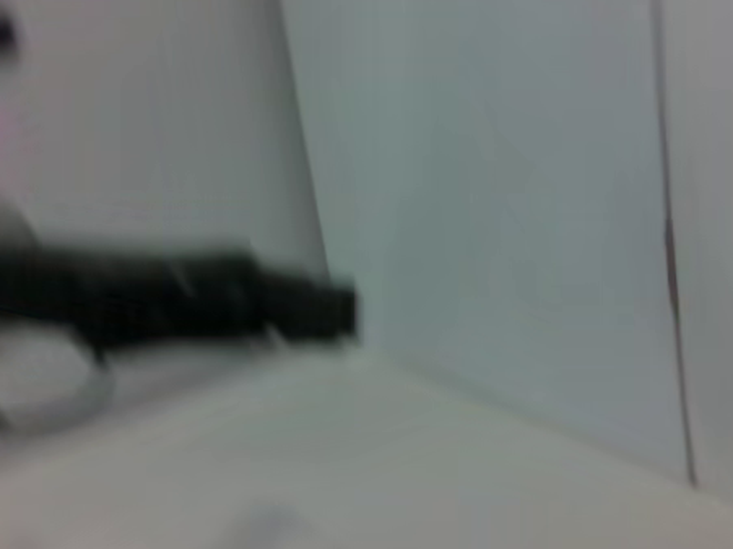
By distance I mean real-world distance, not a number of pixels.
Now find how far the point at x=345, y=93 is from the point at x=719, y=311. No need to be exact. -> approx 35 cm
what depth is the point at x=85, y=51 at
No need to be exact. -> Its depth is about 74 cm.
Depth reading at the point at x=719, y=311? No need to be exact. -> Approximately 52 cm.
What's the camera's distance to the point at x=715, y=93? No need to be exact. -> It's about 48 cm away.
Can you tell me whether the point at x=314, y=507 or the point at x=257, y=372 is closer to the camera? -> Closer: the point at x=314, y=507
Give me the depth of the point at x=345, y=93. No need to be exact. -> The point at x=345, y=93 sits about 75 cm away.
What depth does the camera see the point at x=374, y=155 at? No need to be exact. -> About 74 cm from the camera.
